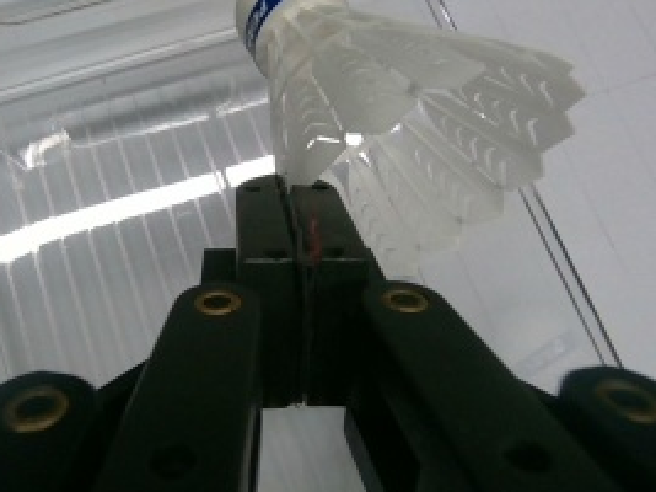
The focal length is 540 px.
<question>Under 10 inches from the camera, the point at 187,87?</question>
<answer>yep</answer>
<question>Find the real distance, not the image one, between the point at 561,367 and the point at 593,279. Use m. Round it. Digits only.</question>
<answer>0.04</answer>
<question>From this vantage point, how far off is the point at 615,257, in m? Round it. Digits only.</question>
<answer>0.22</answer>
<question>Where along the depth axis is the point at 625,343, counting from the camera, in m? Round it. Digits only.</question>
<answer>0.22</answer>
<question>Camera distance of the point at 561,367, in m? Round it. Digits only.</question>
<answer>0.21</answer>
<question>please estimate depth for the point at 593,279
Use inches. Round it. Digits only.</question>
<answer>9</answer>
